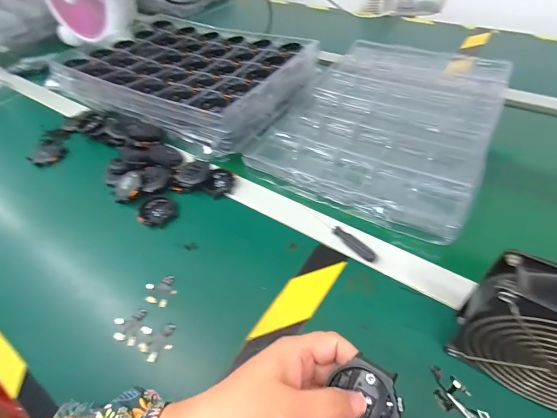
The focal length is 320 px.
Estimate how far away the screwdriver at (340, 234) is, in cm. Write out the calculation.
Edge pixels: (305, 207), (376, 261)
Physical size across the line of sight ≈ 10.8 cm
Apparent size = √((376 − 305)² + (261 − 207)²) = 89 px
Distance from the camera = focal length × physical size ÷ apparent size = 320 × 10.8 ÷ 89 = 38.8 cm
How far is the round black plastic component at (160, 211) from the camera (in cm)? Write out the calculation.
Edge pixels: (137, 212), (178, 212)
Physical size across the line of sight ≈ 5.7 cm
Apparent size = 178 − 137 = 41 px
Distance from the camera = focal length × physical size ÷ apparent size = 320 × 5.7 ÷ 41 = 44.5 cm
